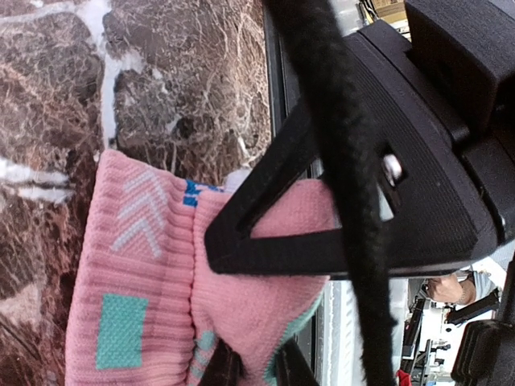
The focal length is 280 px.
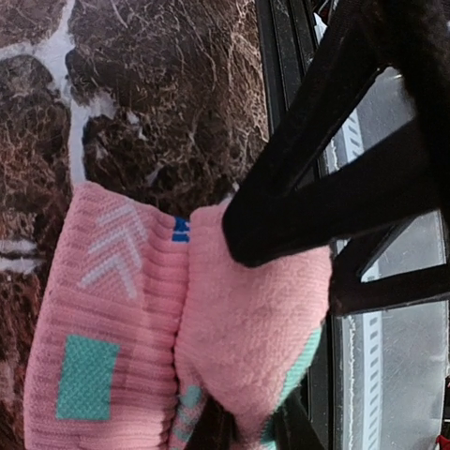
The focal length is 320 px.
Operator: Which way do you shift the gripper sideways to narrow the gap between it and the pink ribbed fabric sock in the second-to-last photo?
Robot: left
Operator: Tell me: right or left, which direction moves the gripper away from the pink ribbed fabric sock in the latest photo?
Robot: right
